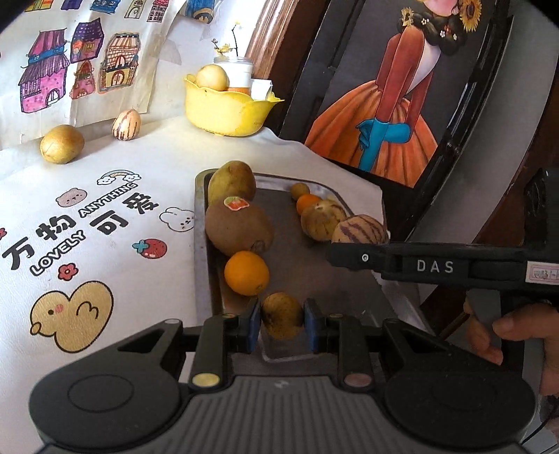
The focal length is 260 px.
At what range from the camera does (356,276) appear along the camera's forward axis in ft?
0.859

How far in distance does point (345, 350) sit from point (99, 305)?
16.3 centimetres

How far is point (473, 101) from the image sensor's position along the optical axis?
32.18 inches

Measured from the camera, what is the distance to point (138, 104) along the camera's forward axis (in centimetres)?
37.5

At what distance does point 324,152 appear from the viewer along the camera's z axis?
2.908ft

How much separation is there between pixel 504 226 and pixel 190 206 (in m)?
0.895

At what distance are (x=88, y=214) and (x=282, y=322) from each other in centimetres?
21.5

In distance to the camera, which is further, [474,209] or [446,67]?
[474,209]

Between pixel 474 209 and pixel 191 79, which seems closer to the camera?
pixel 191 79

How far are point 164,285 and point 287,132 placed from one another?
2.459 ft

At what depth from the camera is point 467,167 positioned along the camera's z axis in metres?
1.131

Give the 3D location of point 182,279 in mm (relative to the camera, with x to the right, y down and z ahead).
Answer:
(-78, 30, 193)

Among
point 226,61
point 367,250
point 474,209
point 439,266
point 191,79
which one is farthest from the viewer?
point 474,209

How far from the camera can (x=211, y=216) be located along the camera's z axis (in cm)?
21.3

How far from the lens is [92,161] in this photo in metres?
0.270

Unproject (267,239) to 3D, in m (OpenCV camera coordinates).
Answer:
(-0.011, -0.002, 0.217)

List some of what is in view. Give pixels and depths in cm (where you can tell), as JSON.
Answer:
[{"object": "golden fruit", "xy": [62, 144]}, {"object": "yellow bowl", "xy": [224, 108], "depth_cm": 41.2}, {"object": "purple-striped melon", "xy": [360, 229], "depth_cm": 20.2}, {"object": "printed cloth", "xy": [105, 227], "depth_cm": 20.0}, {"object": "orange", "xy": [246, 272], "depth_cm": 18.5}, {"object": "small brown fruit", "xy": [300, 190], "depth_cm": 33.6}]

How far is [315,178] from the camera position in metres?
0.455
